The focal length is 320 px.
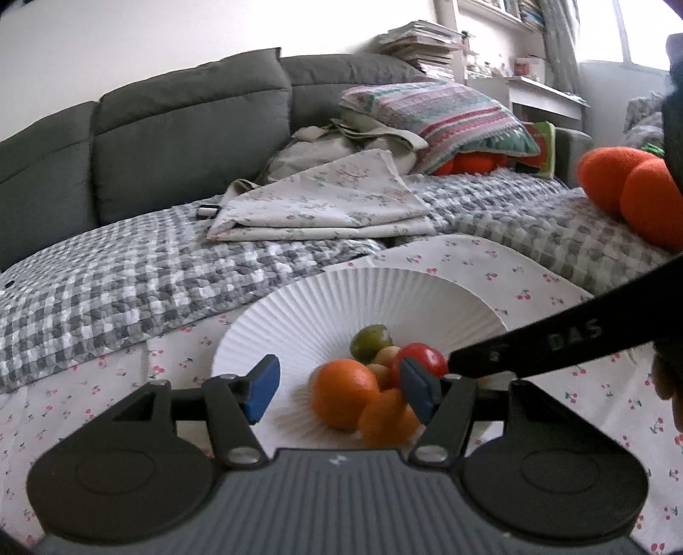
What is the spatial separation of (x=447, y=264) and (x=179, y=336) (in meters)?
0.313

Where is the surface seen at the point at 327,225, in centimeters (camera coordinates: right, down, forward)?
(-1.3, -8.2, 41.9)

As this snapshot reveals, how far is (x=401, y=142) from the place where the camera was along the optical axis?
0.548m

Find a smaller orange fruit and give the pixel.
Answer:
(386, 419)

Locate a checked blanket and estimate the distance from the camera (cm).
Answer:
[128,290], 31.8 cm

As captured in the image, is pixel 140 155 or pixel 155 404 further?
pixel 140 155

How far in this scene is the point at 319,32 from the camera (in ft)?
3.144

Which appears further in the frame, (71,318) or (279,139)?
(279,139)

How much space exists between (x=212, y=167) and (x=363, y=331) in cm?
68.1

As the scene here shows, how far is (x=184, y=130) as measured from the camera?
698mm

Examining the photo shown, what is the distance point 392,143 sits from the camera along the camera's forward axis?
1.812 feet

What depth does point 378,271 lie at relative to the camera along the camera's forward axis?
0.311m

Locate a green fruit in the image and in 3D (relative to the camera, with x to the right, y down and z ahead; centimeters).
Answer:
[372,342], at (2.7, 4.3, 24.3)

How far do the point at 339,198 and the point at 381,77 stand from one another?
2.308 feet

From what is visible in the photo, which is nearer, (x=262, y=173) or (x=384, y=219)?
(x=384, y=219)

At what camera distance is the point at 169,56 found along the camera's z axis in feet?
2.534

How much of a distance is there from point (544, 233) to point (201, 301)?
41.1 cm

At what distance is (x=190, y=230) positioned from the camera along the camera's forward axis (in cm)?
47.0

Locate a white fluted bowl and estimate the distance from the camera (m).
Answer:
(342,299), 0.299 m

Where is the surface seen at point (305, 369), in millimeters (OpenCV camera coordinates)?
(-25, 66, 247)

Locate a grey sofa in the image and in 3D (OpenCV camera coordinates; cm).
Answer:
(171, 128), at (-44.3, -42.1, 68.8)

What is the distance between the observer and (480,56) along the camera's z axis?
3.951 ft

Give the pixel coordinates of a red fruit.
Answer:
(423, 357)
